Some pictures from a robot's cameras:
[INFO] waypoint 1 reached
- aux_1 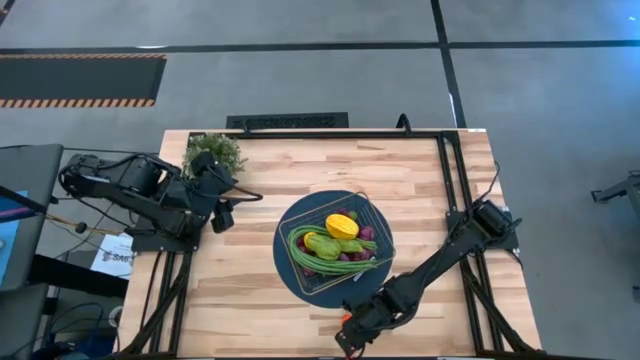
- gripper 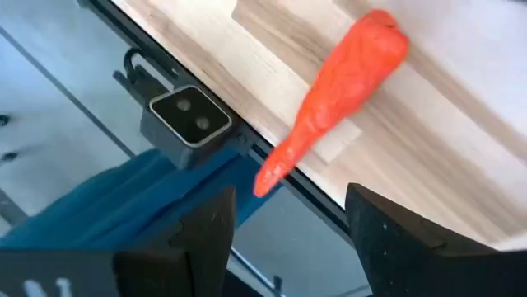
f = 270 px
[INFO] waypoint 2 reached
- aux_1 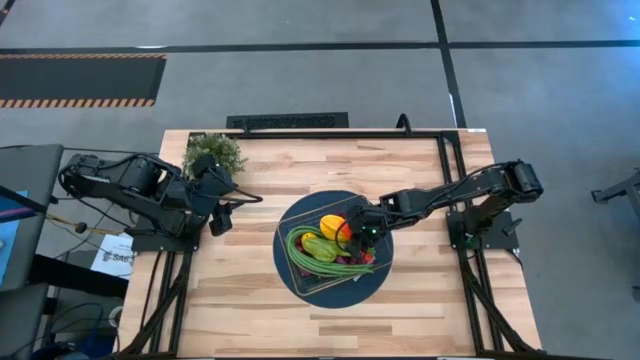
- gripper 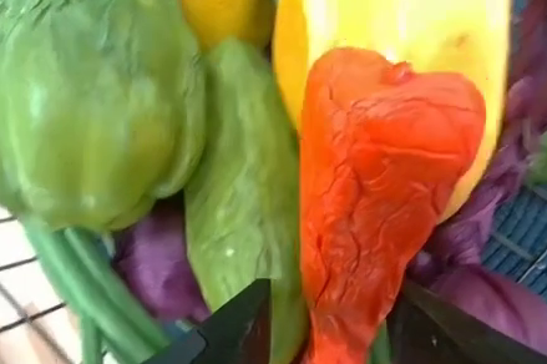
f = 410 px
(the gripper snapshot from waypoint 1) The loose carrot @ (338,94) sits 6 cm from the gripper's fingertips.
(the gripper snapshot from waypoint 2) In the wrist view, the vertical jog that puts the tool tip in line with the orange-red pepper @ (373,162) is 4 cm up.
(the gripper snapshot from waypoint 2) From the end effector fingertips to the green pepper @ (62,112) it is 8 cm.
